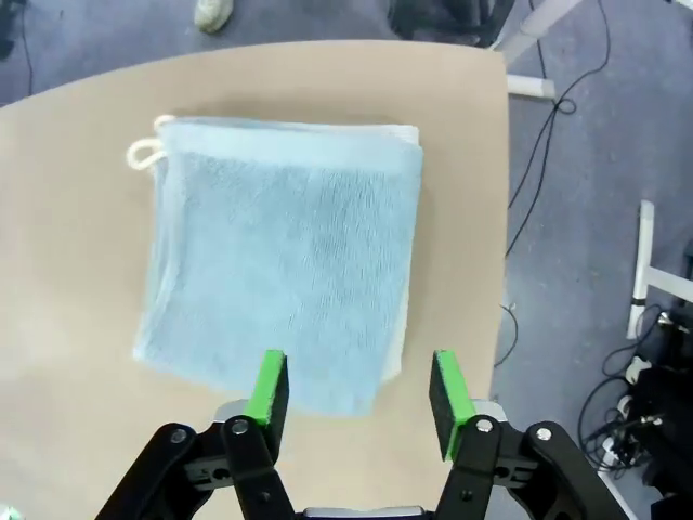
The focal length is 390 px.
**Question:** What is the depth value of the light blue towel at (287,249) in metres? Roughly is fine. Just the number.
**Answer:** 0.23

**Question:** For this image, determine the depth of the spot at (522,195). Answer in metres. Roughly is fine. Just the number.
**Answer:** 1.12

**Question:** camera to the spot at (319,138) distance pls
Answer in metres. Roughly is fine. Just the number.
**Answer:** 0.21

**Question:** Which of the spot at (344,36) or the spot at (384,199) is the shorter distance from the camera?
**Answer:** spot at (384,199)

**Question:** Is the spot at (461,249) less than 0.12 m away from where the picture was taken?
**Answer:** no

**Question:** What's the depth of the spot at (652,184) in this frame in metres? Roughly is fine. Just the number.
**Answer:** 1.07

